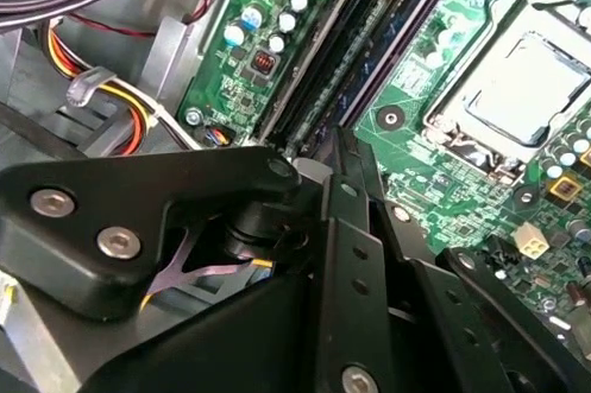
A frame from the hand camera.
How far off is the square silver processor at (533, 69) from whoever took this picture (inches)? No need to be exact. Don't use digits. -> seven inches
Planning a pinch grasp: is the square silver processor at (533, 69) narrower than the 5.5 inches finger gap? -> yes
